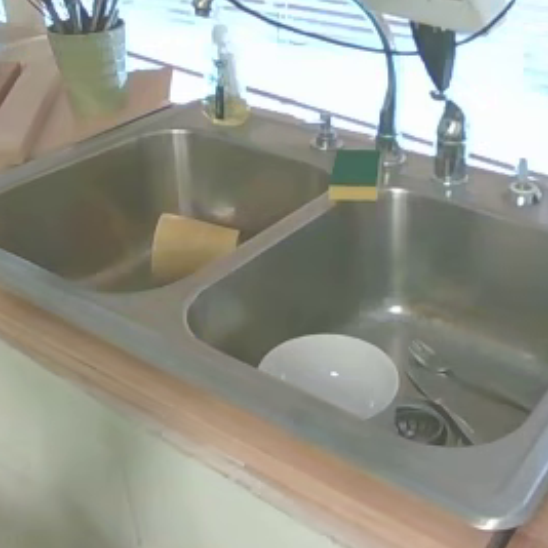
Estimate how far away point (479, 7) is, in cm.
81.2
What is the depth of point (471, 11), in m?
0.82
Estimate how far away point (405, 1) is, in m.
0.90
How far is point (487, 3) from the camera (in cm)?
81.8
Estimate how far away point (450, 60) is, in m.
0.93
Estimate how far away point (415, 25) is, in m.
0.92
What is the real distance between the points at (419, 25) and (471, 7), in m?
0.11
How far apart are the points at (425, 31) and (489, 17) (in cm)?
10.7
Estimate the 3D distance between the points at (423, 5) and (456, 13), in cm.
4.9
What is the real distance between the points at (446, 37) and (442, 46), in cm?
1.0
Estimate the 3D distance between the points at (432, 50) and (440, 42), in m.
0.02
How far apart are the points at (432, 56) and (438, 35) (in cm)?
3.5
